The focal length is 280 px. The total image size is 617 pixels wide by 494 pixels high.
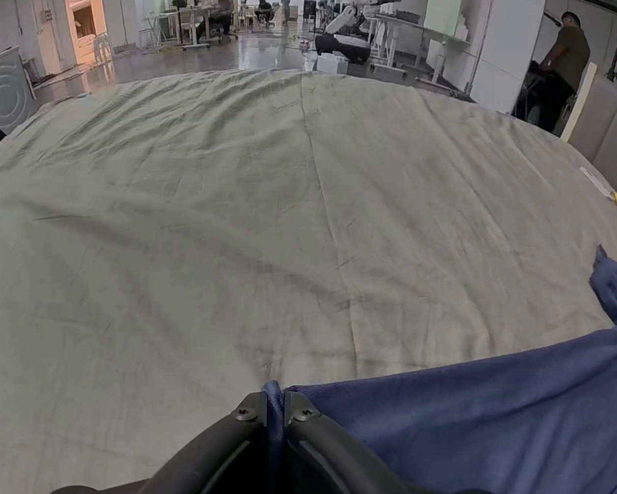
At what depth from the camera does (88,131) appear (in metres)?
0.38

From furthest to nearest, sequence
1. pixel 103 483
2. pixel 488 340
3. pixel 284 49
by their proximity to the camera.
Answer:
1. pixel 284 49
2. pixel 488 340
3. pixel 103 483

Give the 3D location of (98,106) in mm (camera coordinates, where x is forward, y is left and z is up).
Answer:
(483, 474, 347)

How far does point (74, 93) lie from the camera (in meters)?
2.48

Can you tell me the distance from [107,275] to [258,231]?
0.14m

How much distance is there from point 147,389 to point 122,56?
639.8 cm

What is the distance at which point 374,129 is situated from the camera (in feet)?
1.39

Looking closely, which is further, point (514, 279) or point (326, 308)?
point (514, 279)

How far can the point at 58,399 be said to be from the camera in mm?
116

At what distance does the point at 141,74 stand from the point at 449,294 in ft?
12.97

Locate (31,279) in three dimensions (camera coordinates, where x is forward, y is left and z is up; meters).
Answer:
(0.172, 0.255, -0.023)

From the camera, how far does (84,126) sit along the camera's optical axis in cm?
40.2

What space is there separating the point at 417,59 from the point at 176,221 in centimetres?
496.3

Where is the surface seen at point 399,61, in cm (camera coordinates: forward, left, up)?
(371.8, -148.7, 293.1)

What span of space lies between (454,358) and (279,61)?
365.4 centimetres

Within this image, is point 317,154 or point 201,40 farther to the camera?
point 201,40

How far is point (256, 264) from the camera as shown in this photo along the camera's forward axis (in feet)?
0.70

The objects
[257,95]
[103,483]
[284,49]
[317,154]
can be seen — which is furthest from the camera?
[284,49]

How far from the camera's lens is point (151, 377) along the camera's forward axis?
0.14m

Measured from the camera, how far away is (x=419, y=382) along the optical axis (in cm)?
14.4

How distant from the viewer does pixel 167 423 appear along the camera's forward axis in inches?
5.00

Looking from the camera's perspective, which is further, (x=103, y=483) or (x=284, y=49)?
(x=284, y=49)

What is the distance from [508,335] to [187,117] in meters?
0.51
